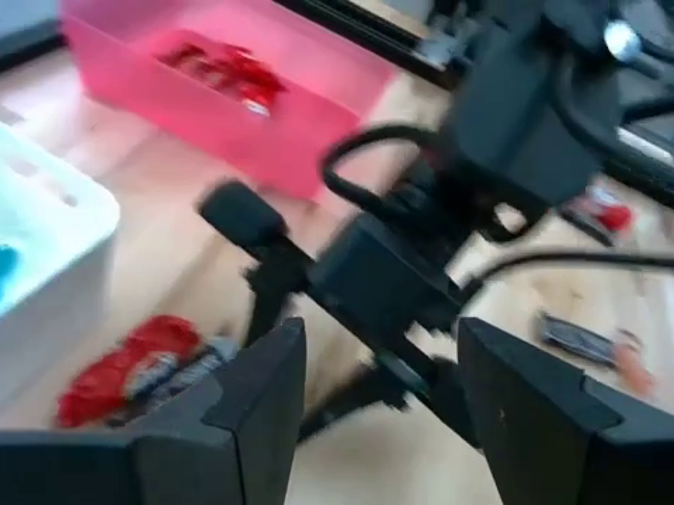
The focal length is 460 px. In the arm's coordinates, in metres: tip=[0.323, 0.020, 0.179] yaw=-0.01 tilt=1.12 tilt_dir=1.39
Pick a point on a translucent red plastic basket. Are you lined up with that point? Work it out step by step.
Translucent red plastic basket: at (333, 76)
Where the gripper would land if lowered vertically: below the image
Gap right in the image ~ 0.024 m
Gap up in the image ~ 0.414 m
Image right, in the arm's axes = (cos(yaw), sin(yaw)) = (cos(-0.01), sin(-0.01)) = (1.000, -0.010)
Image up, in the arm's axes = (-sin(yaw), cos(yaw)) = (0.010, 1.000)
Move = gap right * image right + gap up * image up = 0.024 * (1.000, -0.010) + 0.414 * (0.010, 1.000) = (0.028, 0.414) m
Goal = tip + move = (0.323, 0.020) + (0.028, 0.414) = (0.351, 0.434) m
Length of the move = sqrt(0.028**2 + 0.414**2) = 0.415 m
Lined up (within 0.02 m)? 0.415 >= 0.02, so no
